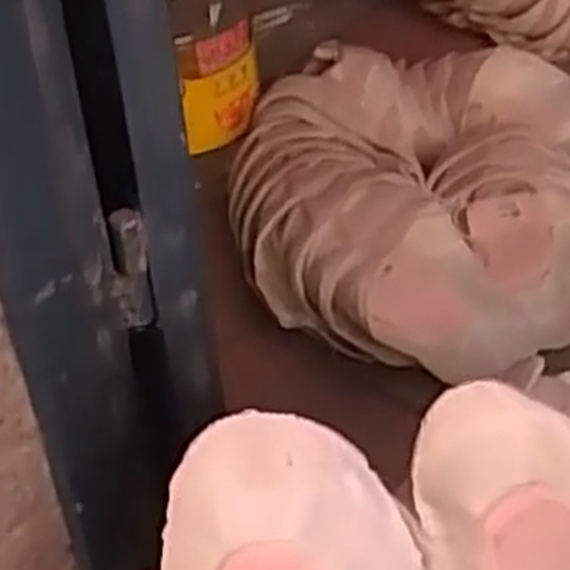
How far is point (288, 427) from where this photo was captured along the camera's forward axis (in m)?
0.52

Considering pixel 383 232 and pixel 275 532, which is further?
pixel 383 232

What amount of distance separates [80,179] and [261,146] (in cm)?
60.7

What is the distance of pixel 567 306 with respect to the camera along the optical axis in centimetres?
103.3

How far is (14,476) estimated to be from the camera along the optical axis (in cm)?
60.6

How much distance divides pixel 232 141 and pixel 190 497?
2.385ft

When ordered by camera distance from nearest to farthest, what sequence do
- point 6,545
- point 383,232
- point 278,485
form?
1. point 278,485
2. point 6,545
3. point 383,232

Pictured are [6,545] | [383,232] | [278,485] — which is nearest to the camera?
[278,485]

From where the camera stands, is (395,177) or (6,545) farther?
(395,177)

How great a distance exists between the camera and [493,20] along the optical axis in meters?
1.48

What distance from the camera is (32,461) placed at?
2.040ft

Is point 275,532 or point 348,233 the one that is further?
point 348,233

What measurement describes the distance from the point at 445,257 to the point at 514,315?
9.7 cm

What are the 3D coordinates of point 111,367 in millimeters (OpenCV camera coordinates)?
(-97, 46, 594)

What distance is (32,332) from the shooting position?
570mm

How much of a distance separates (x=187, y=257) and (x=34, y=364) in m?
0.10

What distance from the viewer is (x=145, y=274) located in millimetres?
611

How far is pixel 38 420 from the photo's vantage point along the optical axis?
0.61 m

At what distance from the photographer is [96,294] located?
1.975ft

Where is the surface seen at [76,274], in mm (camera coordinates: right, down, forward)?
(-110, -6, 559)

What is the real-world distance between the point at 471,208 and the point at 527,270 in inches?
3.72

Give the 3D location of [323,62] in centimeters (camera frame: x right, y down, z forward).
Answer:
(4.7, -27.0, 127.4)

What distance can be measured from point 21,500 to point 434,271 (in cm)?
55.9
